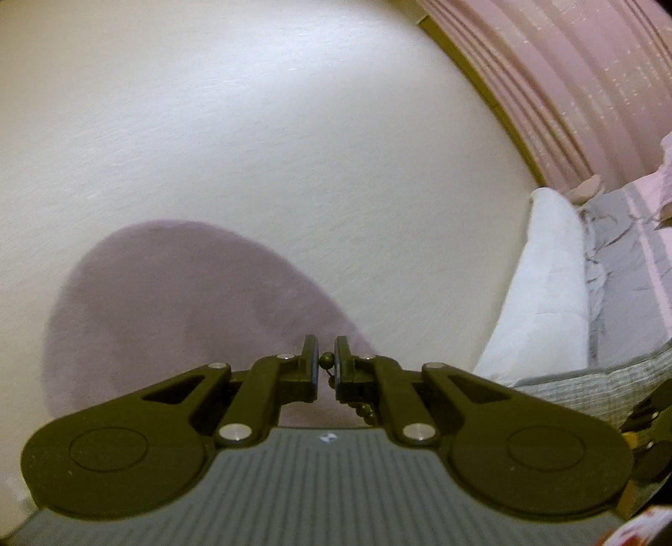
how far away is pixel (184, 14) from the camera in this shot
(Unit: millimeters) Answer in JSON.
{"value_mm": 541}

Give me the range from the camera to pixel (71, 198). (Unit: millimeters) Answer in JSON.
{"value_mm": 297}

Pixel (376, 203) and pixel (262, 232): which is further from the camera? Answer in JSON.
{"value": "pixel (376, 203)"}

Pixel (208, 324) vs pixel (387, 262), which is nearer the lens? Answer in JSON.
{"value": "pixel (208, 324)"}

depth from camera for pixel (460, 318)
(Unit: millimeters) Answer in JSON.
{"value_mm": 682}

